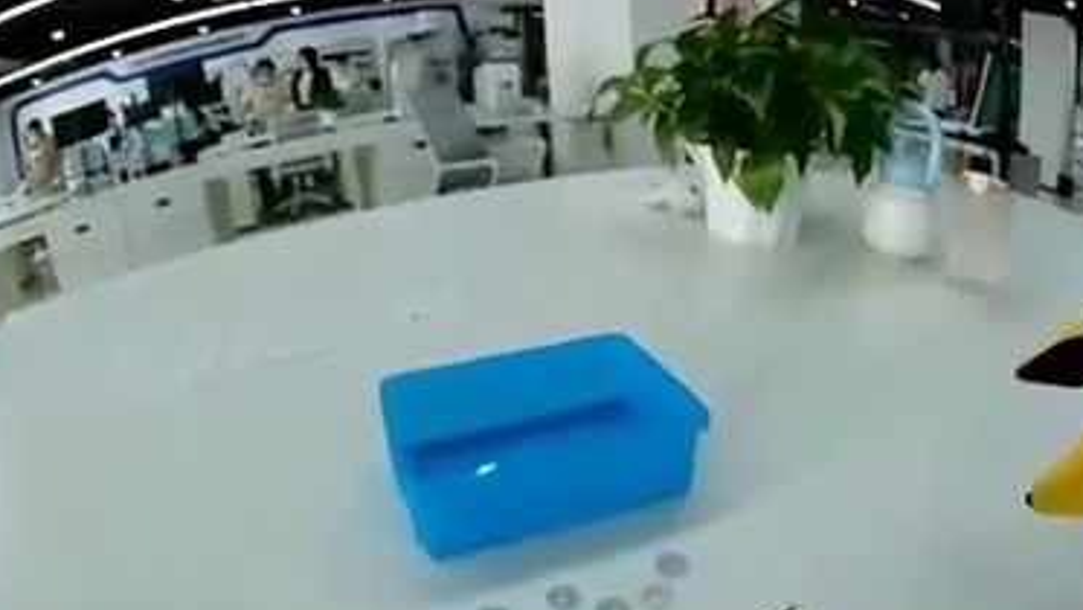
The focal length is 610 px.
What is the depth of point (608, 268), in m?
0.701
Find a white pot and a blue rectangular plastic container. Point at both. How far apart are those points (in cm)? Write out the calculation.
White pot: pixel (738, 222), depth ≈ 75.9 cm
Blue rectangular plastic container: pixel (524, 440), depth ≈ 40.2 cm
Offset across the image ≈ 38.9 cm
Depth offset = 75.9 - 40.2 = 35.7 cm
Total distance = √(offset across the image² + depth offset²) = √(38.9² + 35.7²) = 52.8 cm
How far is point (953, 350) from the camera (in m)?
0.462
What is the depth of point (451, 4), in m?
4.469
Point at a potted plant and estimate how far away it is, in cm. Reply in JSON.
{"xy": [756, 91], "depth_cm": 57.6}
